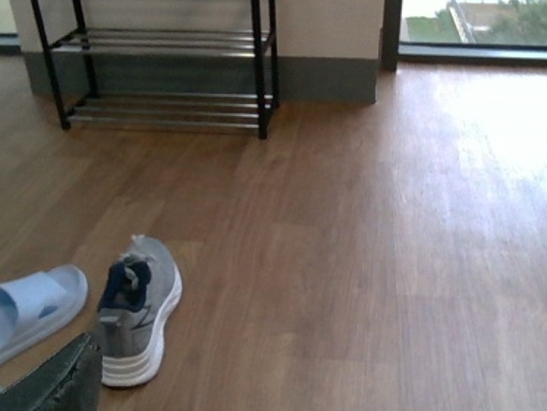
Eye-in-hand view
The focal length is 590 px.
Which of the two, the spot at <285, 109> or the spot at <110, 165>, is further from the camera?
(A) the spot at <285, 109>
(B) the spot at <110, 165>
A
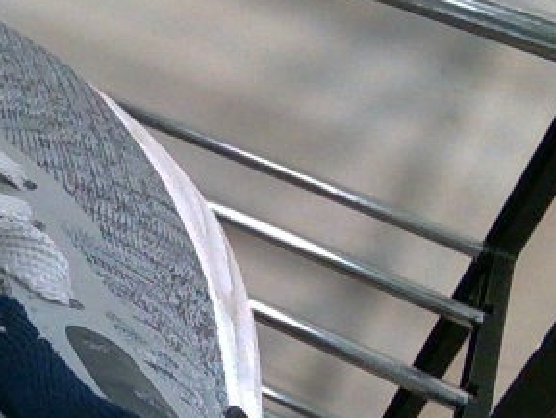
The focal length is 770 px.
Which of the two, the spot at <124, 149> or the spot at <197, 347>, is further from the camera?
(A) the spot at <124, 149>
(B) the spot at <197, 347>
A
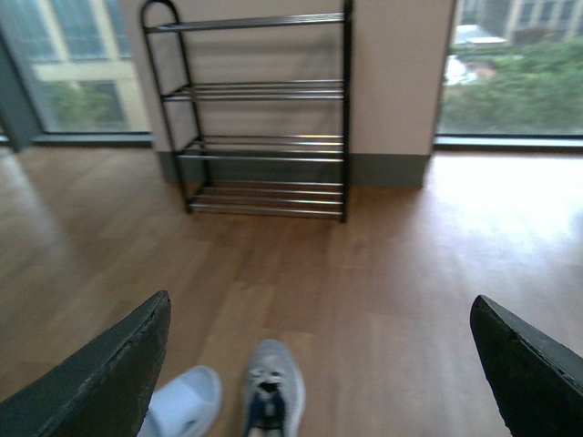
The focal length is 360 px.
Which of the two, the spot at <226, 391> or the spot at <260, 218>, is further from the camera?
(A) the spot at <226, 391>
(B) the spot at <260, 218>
B
